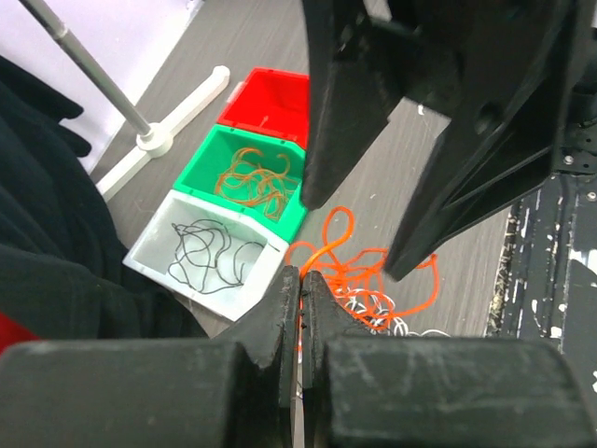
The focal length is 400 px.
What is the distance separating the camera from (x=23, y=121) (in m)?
0.532

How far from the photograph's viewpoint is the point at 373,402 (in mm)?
31

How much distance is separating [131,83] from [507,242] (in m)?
0.746

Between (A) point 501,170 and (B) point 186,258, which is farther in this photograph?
(B) point 186,258

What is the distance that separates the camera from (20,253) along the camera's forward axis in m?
0.278

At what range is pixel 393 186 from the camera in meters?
0.565

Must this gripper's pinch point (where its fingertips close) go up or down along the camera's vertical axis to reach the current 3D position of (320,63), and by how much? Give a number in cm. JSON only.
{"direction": "up", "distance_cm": 8.5}

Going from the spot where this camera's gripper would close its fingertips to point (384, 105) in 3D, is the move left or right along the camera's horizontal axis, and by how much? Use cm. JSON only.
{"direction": "right", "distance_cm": 4.2}

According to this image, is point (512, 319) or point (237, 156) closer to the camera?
point (512, 319)

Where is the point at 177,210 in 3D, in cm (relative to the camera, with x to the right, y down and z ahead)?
(-16.8, -1.9, 56.6)

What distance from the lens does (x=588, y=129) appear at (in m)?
0.512

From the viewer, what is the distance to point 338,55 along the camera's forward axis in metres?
0.160

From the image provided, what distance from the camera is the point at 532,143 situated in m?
0.148

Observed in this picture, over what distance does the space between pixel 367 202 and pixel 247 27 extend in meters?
0.500

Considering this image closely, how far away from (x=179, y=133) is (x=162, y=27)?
11.75 inches

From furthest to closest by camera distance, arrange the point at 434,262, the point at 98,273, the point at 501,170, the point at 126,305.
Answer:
the point at 98,273
the point at 434,262
the point at 126,305
the point at 501,170

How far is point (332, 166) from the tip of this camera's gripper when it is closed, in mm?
67

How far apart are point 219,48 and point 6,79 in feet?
1.309

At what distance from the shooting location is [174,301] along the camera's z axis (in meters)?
0.546

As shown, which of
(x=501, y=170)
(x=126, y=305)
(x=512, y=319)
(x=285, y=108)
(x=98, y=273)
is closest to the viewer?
(x=501, y=170)

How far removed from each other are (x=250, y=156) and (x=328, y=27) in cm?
46.6

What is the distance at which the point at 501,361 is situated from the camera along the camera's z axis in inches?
1.30

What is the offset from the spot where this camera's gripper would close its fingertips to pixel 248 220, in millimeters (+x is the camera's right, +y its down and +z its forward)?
(-63, -23, 362)

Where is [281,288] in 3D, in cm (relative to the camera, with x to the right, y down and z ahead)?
(-0.5, 1.9, 11.9)

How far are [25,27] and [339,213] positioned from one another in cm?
56.7

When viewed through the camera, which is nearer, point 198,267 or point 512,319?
point 512,319

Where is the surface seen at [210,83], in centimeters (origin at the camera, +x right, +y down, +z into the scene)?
(-16.2, -25.8, 74.4)
